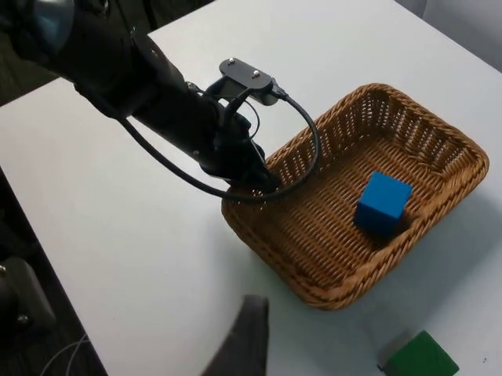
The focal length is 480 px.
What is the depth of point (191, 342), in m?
0.55
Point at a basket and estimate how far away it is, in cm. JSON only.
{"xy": [314, 235], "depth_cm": 60.5}
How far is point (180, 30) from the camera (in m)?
0.84
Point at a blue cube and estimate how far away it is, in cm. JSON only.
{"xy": [383, 203], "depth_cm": 55.9}
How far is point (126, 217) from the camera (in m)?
0.65
